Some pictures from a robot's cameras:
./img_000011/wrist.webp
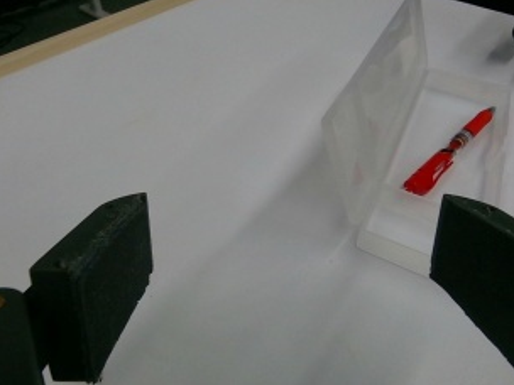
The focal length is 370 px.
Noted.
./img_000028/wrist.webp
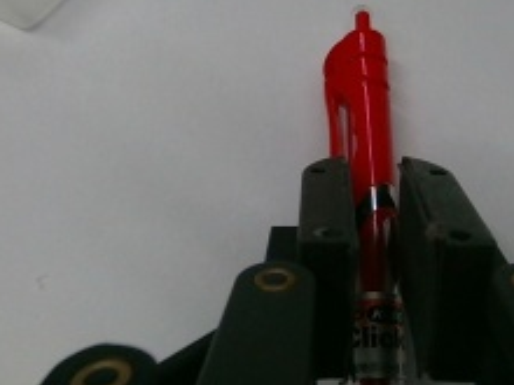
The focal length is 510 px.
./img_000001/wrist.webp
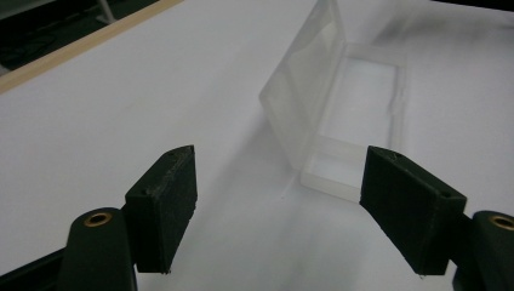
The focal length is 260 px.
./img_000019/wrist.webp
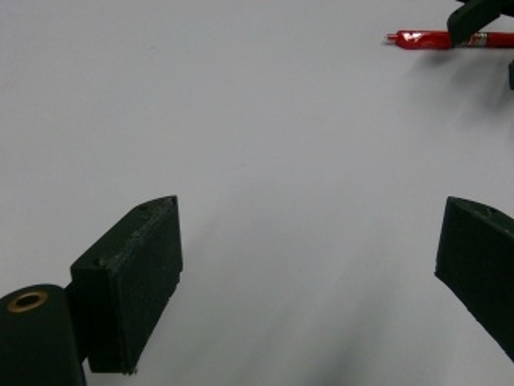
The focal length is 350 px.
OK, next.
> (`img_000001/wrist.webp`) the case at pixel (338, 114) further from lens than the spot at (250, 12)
No.
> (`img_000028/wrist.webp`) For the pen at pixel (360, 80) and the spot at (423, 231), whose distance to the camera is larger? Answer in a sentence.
Of the two, the pen at pixel (360, 80) and the spot at (423, 231), the farther is the pen at pixel (360, 80).
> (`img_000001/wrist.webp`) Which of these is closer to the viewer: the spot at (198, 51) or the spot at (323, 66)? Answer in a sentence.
In the depth comparison of the spot at (198, 51) and the spot at (323, 66), the closer one is the spot at (323, 66).
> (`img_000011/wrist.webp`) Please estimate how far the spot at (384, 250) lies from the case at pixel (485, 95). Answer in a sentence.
The direct distance between the spot at (384, 250) and the case at pixel (485, 95) works out to 22.1 cm.
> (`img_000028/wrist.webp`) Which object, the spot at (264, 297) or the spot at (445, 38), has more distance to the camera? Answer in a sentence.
Of the pair the spot at (264, 297) and the spot at (445, 38), the one farther out is the spot at (445, 38).
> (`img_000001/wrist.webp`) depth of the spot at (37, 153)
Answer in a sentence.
Relative to the camera, the spot at (37, 153) sits at a depth of 25.7 cm.
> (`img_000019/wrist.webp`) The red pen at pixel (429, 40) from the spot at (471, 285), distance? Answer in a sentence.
A string stretched from the red pen at pixel (429, 40) to the spot at (471, 285) would measure 28.2 cm.
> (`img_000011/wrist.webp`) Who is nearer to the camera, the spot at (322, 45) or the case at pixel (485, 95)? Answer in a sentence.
Checking the spot at (322, 45) against the case at pixel (485, 95), the one with less depth is the case at pixel (485, 95).
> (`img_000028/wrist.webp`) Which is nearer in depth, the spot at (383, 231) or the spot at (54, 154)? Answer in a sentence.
Between the spot at (54, 154) and the spot at (383, 231), the nearer to the camera turns out to be the spot at (383, 231).
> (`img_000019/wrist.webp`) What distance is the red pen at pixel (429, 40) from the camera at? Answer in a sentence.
The camera sees the red pen at pixel (429, 40) at a depth of 29.6 cm.
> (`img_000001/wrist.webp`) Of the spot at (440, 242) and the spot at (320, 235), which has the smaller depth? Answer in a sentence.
Measured from the camera, the closer of the spot at (440, 242) and the spot at (320, 235) is the spot at (440, 242).
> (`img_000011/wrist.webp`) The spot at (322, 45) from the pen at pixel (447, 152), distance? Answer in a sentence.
Measured in 3D, the distance from the spot at (322, 45) to the pen at pixel (447, 152) is 20.2 cm.
